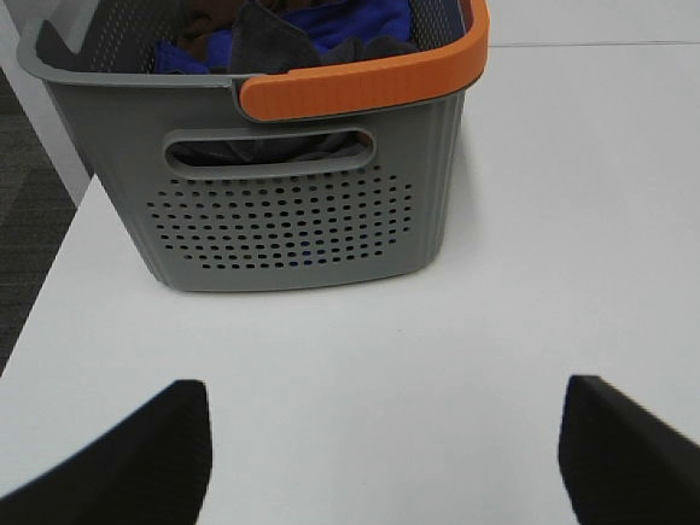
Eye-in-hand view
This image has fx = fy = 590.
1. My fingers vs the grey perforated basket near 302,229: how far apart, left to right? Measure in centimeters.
5.1 centimetres left.
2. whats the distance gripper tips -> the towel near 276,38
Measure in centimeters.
38.7 centimetres.
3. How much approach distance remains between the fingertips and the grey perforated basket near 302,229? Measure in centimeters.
28.0 centimetres.
